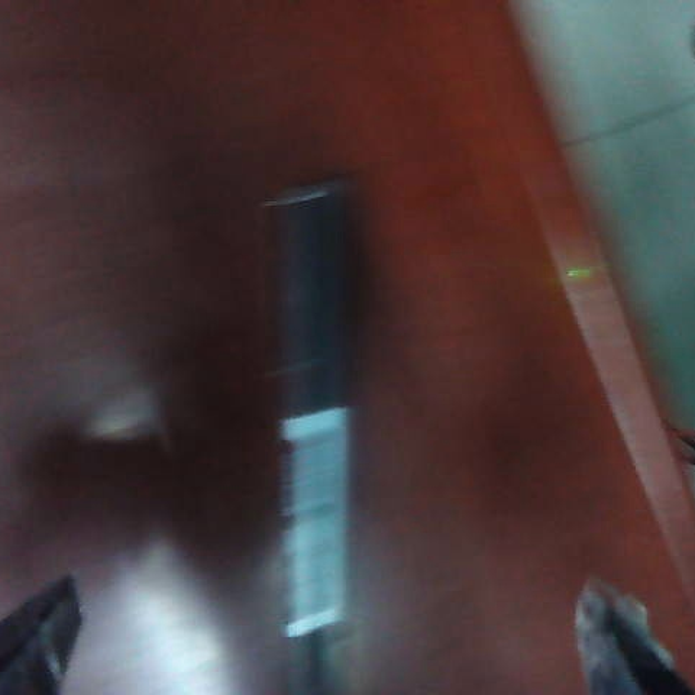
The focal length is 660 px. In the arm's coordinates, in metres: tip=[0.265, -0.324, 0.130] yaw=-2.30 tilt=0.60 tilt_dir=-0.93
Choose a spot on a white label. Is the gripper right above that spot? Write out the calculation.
White label: pixel (312, 479)
Where the gripper would land: (316, 513)
Error right in the image ≈ -0.002 m
Error up in the image ≈ 0.009 m
Image right, in the arm's axes = (cos(yaw), sin(yaw)) = (cos(-2.30), sin(-2.30)) = (-0.666, -0.746)
Image up, in the arm's axes = (-sin(yaw), cos(yaw)) = (0.746, -0.666)
Move = error right · image right + error up · image up = -0.002 · (-0.666, -0.746) + 0.009 · (0.746, -0.666) = (0.008, -0.005) m
New position = tip + move = (0.265, -0.324) + (0.008, -0.005) = (0.273, -0.329) m
Distance to move = √(0.008² + (-0.005)²) = 0.009 m
Lined up (within 0.02 m)? 0.009 < 0.02, so yes
